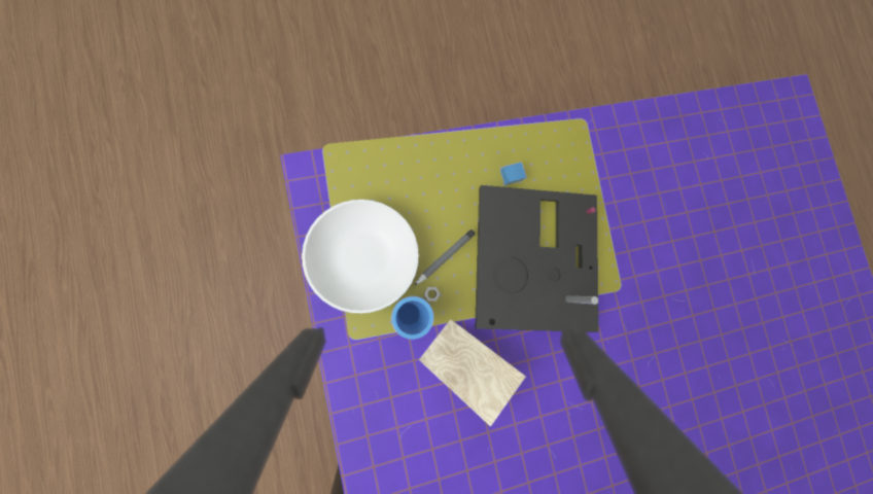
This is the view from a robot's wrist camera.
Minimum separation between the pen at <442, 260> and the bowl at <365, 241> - 2.3cm
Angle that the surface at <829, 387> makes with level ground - 0°
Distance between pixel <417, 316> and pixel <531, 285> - 17.0cm
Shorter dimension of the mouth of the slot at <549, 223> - 2.9cm
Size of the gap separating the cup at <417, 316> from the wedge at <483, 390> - 3.1cm
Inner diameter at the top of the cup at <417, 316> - 4.1cm
